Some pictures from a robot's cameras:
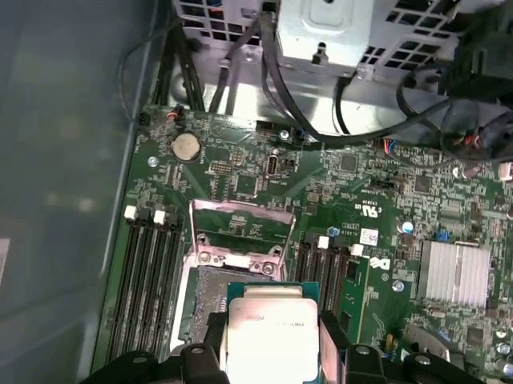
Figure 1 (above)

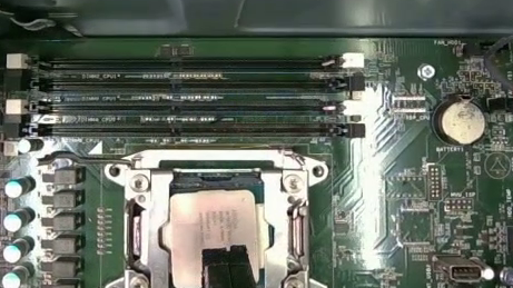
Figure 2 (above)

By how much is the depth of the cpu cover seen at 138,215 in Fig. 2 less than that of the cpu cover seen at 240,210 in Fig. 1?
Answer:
1.4 inches
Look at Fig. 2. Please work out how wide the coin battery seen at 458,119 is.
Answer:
0.9 inches
